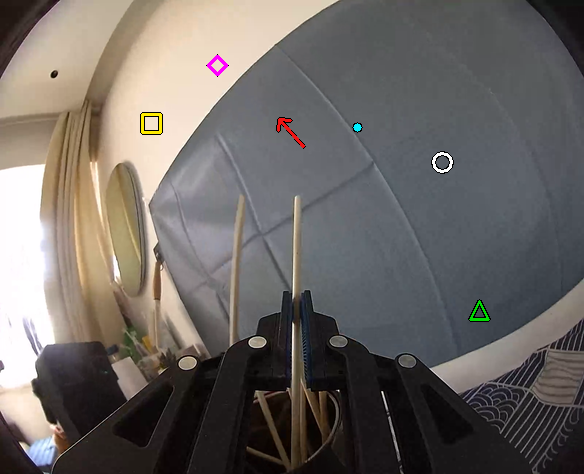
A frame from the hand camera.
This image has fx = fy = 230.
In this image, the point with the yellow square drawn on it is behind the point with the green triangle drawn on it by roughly 346 mm.
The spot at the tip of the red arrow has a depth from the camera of 322 mm.
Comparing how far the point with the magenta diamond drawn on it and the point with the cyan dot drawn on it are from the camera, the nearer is the point with the cyan dot drawn on it.
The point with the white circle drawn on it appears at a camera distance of 213 mm.
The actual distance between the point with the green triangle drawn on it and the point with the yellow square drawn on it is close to 926 mm.
